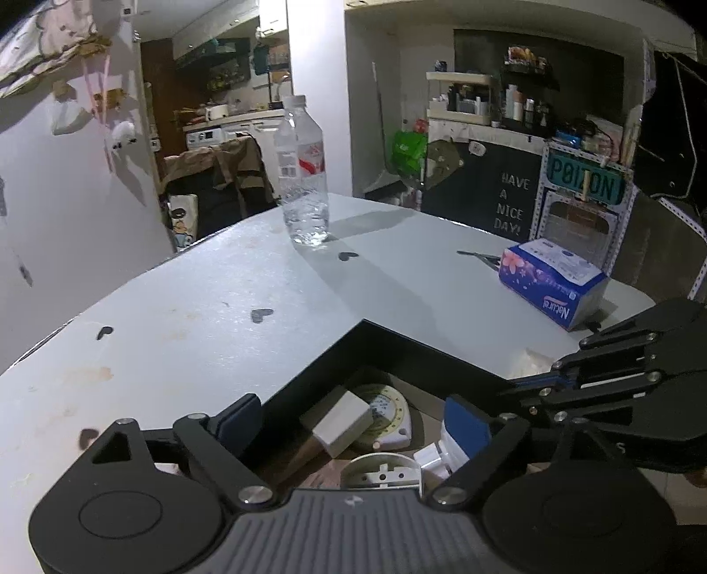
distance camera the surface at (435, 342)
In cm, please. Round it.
Somewhere near 31 centimeters.
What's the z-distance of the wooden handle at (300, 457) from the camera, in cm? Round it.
The camera is 19 centimeters from the wooden handle at (300, 457).
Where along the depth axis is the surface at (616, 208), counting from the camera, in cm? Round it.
It's about 96 centimeters away.
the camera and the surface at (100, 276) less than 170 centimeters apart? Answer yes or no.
Yes.
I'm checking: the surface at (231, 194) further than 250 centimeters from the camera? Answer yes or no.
No.
